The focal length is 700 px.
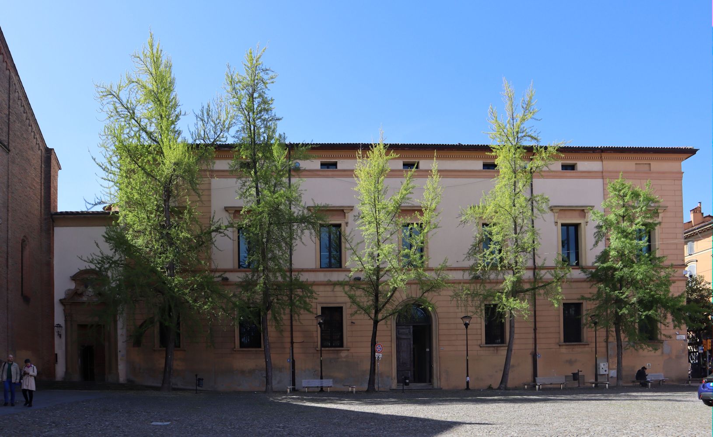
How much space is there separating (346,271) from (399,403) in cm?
968

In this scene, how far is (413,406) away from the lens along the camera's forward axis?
23.0m

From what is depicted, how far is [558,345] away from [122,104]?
2271cm

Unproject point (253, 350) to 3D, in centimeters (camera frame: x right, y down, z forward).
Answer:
(-482, 619, 3253)

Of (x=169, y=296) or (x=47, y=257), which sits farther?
(x=47, y=257)

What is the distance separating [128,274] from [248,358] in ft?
27.7

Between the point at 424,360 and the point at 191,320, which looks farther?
the point at 424,360

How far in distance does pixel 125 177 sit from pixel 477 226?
630 inches

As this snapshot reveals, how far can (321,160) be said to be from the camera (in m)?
33.8

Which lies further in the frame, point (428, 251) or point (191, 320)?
point (428, 251)

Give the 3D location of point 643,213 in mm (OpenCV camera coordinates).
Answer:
(13152, -231, 31922)

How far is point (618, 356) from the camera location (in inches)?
1268

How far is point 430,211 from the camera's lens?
30.4 metres

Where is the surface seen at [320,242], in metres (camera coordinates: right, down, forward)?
(-1.71, 1.17, 33.41)

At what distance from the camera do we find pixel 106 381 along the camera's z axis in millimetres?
32250

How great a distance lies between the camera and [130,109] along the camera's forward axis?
2845 centimetres

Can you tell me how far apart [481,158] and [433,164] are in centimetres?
360

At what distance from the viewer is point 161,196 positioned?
28.7 meters

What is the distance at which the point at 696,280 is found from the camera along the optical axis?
46.8 metres

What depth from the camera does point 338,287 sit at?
3281 cm

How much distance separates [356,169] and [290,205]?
3.71 metres
